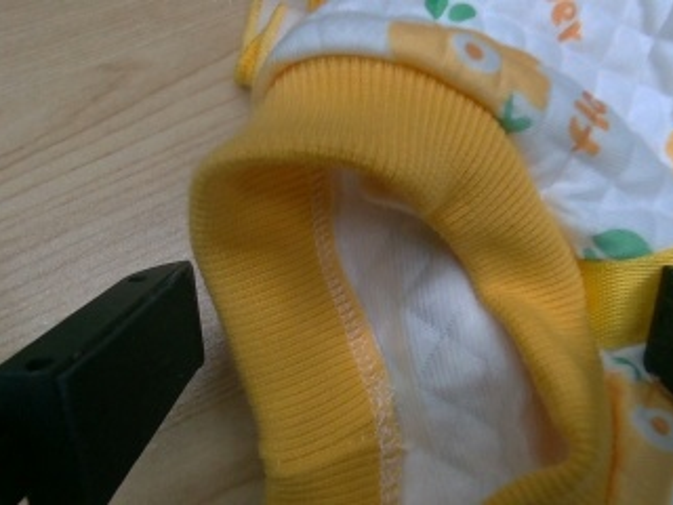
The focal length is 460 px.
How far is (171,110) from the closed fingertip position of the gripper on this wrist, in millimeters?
78

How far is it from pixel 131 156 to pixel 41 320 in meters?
0.044

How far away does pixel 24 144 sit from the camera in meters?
0.122

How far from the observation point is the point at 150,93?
0.125 metres

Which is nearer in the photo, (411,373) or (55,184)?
(411,373)

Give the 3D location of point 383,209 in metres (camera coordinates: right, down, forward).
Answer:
(0.010, -0.009, 0.090)

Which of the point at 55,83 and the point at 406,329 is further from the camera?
the point at 55,83

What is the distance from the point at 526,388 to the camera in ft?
0.264

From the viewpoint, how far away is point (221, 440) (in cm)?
10.0

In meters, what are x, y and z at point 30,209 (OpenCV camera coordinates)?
(-0.073, -0.010, 0.116)

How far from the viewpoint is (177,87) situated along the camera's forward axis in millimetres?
126

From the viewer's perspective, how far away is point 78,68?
5.04 inches

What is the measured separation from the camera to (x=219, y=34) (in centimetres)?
13.1

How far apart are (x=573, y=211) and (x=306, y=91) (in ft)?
0.169

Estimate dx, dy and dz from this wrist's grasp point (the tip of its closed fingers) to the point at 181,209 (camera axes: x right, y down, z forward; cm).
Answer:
(-5.7, -1.8, 0.3)

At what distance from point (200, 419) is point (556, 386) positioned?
0.239 ft

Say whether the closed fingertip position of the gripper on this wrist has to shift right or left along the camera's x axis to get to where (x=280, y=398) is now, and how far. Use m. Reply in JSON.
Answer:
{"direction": "left", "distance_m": 0.029}

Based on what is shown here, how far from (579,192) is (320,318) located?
0.053 metres

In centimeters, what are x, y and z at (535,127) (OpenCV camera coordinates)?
(3.4, -2.1, 7.4)

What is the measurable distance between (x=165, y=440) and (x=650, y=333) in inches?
3.83

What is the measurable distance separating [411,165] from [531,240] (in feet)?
0.087

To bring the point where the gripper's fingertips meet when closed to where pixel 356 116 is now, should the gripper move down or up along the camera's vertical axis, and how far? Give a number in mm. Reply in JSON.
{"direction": "up", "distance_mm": 29}

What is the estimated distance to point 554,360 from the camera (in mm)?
75

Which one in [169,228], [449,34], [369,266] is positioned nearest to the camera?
[449,34]

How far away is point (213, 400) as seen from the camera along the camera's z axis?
4.03 inches

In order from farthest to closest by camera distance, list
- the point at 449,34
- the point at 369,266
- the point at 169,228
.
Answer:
the point at 169,228 → the point at 369,266 → the point at 449,34
